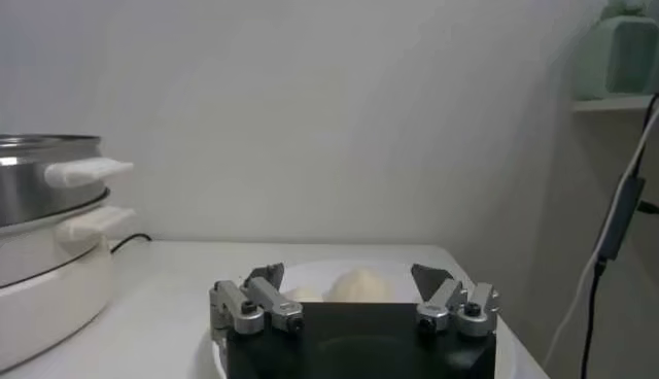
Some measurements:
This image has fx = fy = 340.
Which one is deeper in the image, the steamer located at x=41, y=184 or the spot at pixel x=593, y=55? the spot at pixel x=593, y=55
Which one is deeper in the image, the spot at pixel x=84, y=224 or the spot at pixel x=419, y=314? the spot at pixel x=84, y=224
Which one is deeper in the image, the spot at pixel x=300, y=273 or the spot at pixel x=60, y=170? the spot at pixel x=300, y=273
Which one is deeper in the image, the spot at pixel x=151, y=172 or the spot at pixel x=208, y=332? the spot at pixel x=151, y=172
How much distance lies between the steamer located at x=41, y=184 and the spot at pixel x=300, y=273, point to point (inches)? 12.3 in
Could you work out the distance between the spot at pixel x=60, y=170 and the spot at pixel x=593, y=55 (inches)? 31.6 in
